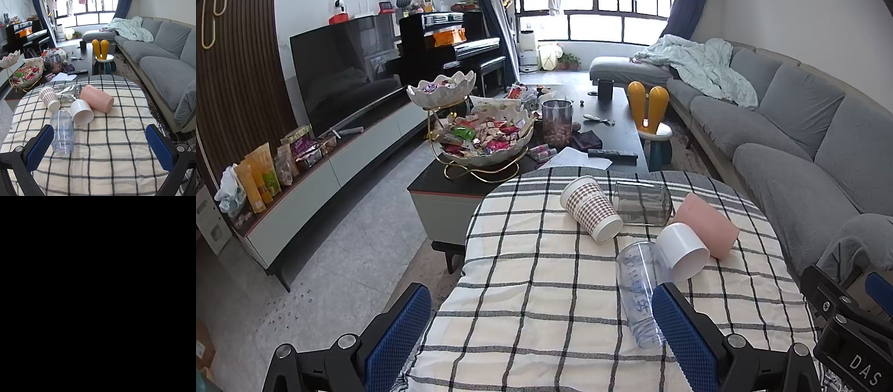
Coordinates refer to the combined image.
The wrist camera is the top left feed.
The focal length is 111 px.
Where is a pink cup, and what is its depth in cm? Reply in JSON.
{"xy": [96, 100], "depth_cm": 36.7}
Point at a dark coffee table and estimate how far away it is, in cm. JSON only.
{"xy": [79, 54], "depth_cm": 119.4}
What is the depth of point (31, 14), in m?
2.344
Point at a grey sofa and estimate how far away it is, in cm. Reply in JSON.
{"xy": [178, 63], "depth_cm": 91.7}
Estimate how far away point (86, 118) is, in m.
0.348
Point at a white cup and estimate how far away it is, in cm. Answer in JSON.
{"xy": [81, 111], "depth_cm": 32.3}
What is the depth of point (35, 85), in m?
0.715
